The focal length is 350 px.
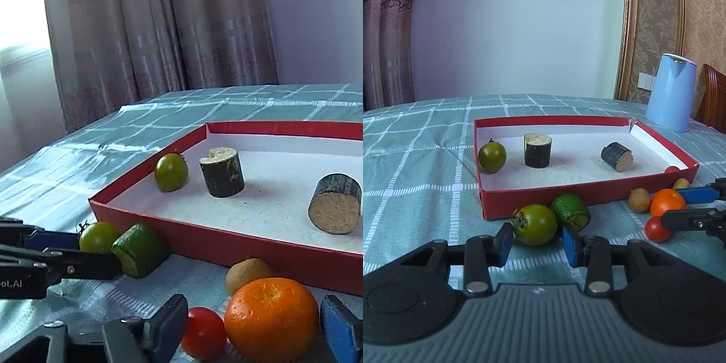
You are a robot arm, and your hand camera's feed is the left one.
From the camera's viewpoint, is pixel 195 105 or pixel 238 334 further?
pixel 195 105

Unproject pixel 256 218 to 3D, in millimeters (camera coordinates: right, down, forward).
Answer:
(57, 28, 264)

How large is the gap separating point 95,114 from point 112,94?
3.44 inches

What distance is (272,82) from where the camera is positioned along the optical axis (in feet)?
4.710

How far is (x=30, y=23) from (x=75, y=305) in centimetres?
104.3

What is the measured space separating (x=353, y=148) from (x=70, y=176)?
366 millimetres

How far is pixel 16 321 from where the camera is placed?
22.1cm

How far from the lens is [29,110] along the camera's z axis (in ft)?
3.409

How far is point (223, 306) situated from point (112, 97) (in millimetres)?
1043

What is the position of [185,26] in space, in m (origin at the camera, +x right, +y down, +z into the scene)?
(-0.006, -0.534, 1.142)

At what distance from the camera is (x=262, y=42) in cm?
138.3

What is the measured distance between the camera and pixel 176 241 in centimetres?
24.0

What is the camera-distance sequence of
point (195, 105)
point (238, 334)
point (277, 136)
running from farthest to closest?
point (195, 105)
point (277, 136)
point (238, 334)

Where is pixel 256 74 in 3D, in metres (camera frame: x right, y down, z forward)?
(0.304, -0.456, 1.424)

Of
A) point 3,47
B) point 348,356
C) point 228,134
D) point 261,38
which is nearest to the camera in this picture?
point 348,356

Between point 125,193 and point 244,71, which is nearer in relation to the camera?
point 125,193

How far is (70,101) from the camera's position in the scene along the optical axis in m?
1.008

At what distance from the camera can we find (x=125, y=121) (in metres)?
0.718

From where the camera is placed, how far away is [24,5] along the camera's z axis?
3.133ft

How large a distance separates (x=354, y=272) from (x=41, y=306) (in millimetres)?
208

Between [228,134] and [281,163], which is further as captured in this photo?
[228,134]

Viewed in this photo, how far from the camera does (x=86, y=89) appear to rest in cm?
107.4

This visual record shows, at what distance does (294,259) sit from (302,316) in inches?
2.59
